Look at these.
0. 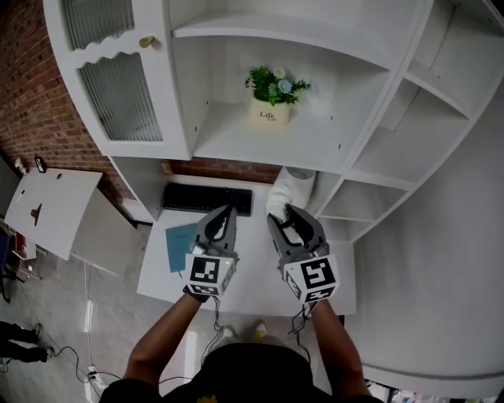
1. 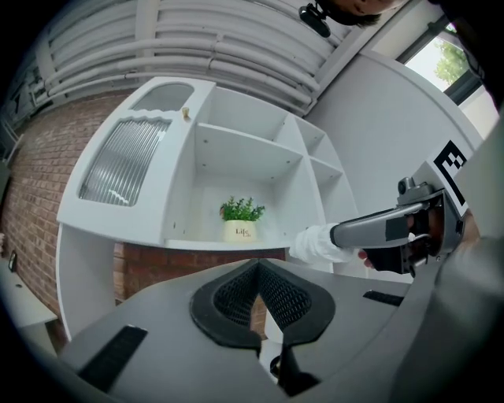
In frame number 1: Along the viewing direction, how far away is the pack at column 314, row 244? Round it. 14 cm
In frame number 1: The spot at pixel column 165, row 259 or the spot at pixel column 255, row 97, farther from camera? the spot at pixel column 255, row 97
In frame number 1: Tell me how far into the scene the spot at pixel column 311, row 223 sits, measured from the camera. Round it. 37 cm
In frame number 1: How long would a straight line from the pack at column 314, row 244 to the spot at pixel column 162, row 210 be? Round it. 24 cm
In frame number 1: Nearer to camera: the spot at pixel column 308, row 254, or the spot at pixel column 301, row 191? the spot at pixel column 308, row 254
